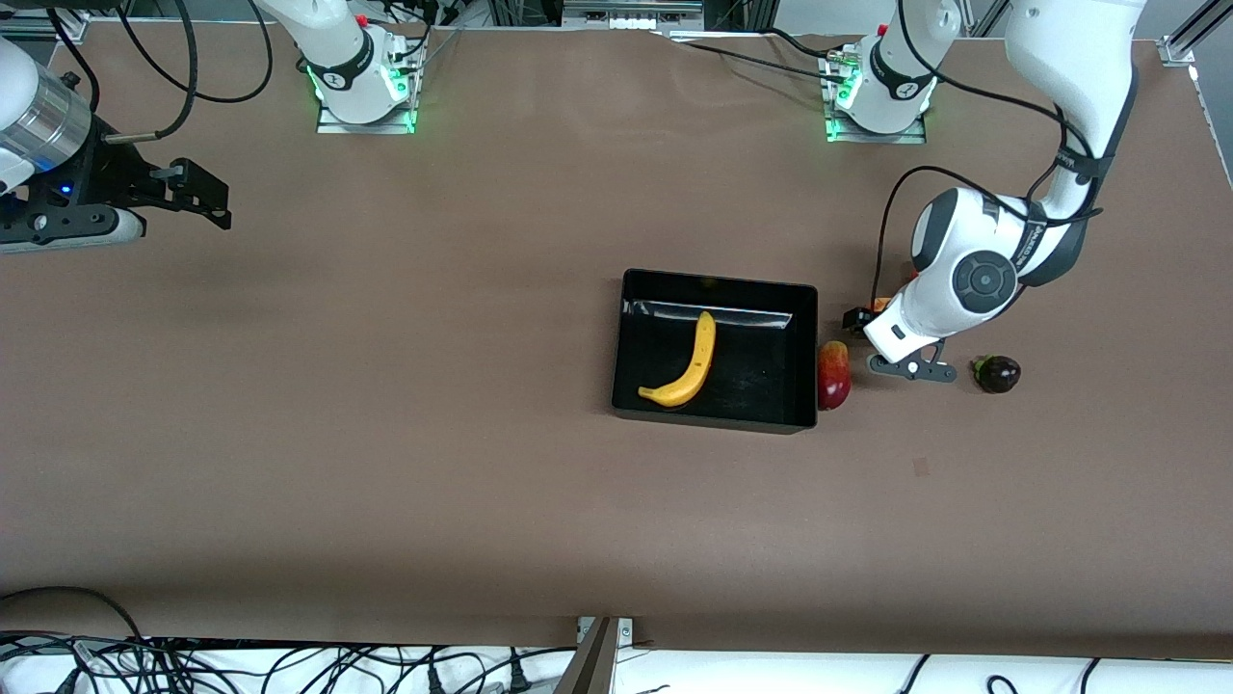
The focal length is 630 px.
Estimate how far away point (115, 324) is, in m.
1.128
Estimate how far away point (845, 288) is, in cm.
115.5
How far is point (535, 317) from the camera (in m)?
1.137
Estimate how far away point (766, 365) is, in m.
1.100
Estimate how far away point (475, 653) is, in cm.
96.3
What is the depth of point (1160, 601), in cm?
98.2
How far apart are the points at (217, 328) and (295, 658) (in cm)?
58.3
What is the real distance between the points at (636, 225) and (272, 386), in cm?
70.9
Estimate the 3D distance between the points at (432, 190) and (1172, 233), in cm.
140.8
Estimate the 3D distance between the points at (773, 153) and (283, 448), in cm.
104.7
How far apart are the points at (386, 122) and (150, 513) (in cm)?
82.0
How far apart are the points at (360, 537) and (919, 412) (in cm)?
95.2
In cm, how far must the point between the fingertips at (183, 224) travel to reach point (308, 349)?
45.5
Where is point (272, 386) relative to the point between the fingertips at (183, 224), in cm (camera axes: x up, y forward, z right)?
-20.2, 40.5, -12.5
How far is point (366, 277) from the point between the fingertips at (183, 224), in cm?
47.3
